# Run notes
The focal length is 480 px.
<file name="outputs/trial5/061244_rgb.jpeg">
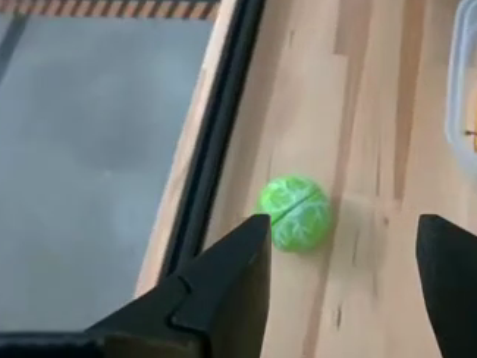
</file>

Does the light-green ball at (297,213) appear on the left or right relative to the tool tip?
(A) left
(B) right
A
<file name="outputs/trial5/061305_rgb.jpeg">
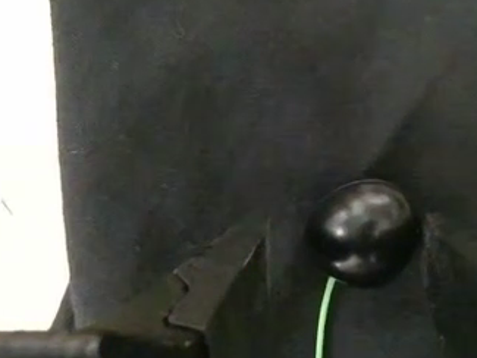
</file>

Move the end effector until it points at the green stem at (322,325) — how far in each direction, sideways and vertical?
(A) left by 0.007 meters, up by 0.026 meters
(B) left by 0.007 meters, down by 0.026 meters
B
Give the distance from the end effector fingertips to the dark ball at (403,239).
0.011 meters
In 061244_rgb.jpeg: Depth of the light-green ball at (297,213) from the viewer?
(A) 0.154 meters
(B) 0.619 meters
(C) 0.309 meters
C
